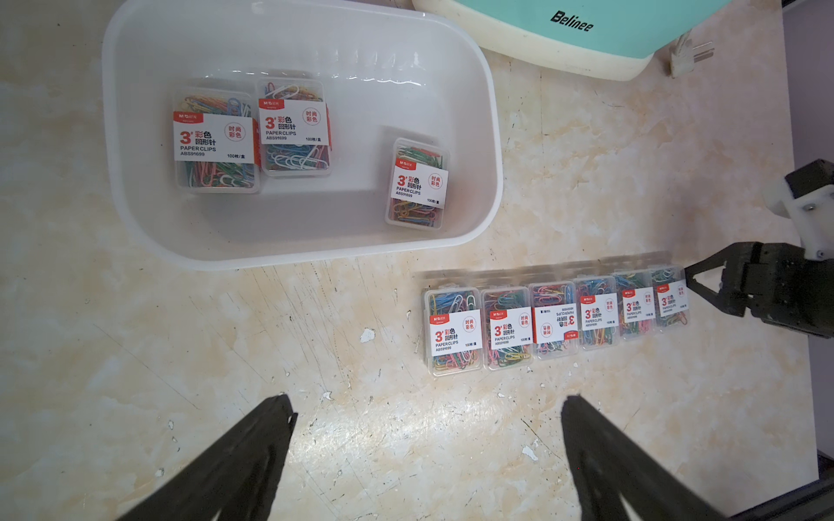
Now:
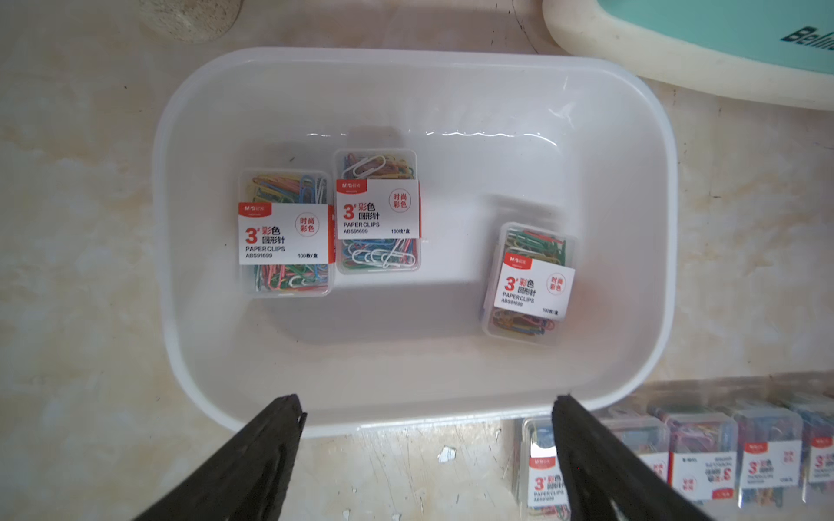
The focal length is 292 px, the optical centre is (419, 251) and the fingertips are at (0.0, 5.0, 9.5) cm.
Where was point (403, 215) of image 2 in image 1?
[315, 127]
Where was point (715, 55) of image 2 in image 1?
[520, 31]
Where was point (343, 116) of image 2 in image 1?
[261, 55]
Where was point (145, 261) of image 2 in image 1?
[75, 174]
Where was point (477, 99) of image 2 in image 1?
[363, 44]
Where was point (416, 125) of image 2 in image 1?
[324, 70]
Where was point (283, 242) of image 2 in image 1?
[214, 144]
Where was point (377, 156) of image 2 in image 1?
[292, 86]
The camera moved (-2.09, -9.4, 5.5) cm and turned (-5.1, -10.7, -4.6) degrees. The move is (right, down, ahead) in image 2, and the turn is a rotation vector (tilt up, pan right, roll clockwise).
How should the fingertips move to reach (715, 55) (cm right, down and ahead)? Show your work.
Match in image 1: (520, 31)
Lens distortion: small
With the camera's turn undone = (520, 31) rotated by (5.1, 10.7, 4.6) degrees = (620, -25)
Disparity in x = 620 - 715 = -95 px
Pixels from centre = 620 - 419 = 201 px
Depth = (focal length × move right - pixels from centre × move ahead) / disparity = (292 × (-2.09) - 201 × 5.5) / (-95) = (-610.28 - 1105.5) / (-95) = -1715.78 / (-95) = 18.1 cm
Right of the camera ≈ 18.5 cm
Down from the camera ≈ -11.4 cm
From the fingertips = (right, down, depth) - fingertips = (18.5, -11.4, 18.1) - (0.0, 5.0, 9.5) = (18.5, -16.4, 8.6) cm
Is that point where the fingertips would close? no
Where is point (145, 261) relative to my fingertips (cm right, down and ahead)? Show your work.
Match in image 1: (75, 174)
Lens distortion: small
With the camera's turn undone = (75, 174) rotated by (5.1, 10.7, 4.6) degrees = (182, 139)
Disparity in y = 139 - 261 = -122 px
Pixels from centre = 139 - 251 = -112 px
Depth = (focal length × move down - pixels from centre × move ahead) / disparity = (292 × (-9.4) - (-112) × 5.5) / (-122) = (-2744.8 - (-616)) / (-122) = -2128.8 / (-122) = 17.4 cm
Right of the camera = (x - centre x) × depth / focal length = (145 - 419) × 17.4 / 292 = -16.3 cm
Down from the camera = (y - centre y) × depth / focal length = (261 - 251) × 17.4 / 292 = 0.6 cm
From the fingertips = (right, down, depth) - fingertips = (-16.3, 0.6, 17.4) - (0.0, 5.0, 9.5) = (-16.3, -4.4, 7.9) cm
Is that point where the fingertips would close? no
